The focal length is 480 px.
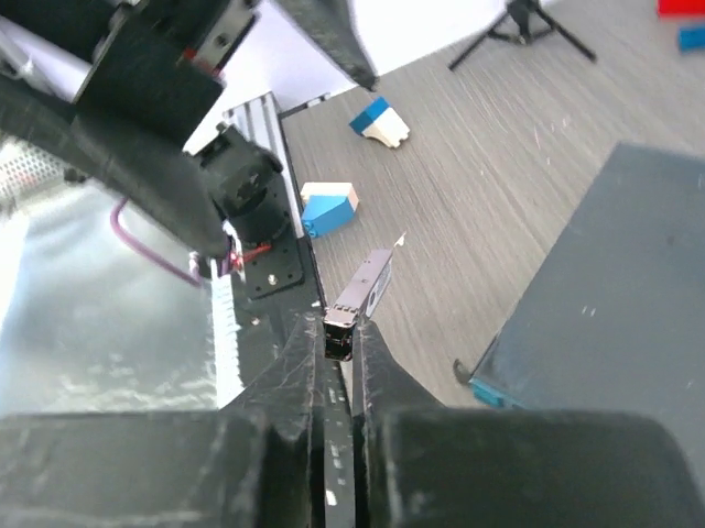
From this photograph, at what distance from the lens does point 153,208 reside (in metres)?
0.176

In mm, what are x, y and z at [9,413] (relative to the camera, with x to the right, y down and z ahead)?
(-415, 181, 568)

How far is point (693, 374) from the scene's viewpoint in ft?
1.079

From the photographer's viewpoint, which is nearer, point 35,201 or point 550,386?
point 550,386

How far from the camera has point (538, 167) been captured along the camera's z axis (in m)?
0.533

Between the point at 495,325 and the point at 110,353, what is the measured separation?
1.466 feet

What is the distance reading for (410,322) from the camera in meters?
0.471

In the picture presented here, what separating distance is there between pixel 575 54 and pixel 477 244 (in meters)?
0.324

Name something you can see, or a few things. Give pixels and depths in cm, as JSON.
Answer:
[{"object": "plug", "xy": [358, 295], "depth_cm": 15.3}]

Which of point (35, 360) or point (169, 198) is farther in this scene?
point (35, 360)

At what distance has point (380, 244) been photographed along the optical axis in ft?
1.773

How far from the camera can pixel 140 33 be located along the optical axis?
7.37 inches

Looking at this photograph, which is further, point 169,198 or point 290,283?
point 290,283

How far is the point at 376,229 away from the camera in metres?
0.555

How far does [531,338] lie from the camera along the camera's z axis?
1.246 ft

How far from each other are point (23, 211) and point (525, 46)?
87.0 cm

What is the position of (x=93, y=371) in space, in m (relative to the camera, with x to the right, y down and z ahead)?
(-0.311, 0.129, 0.565)

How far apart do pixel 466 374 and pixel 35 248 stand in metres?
0.711
